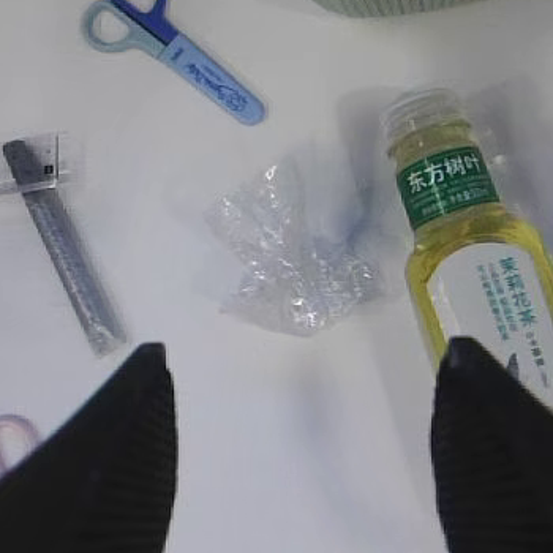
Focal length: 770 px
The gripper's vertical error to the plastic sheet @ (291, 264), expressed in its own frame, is 117 millimetres down.
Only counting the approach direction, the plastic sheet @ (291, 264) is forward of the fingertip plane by 242 millimetres.
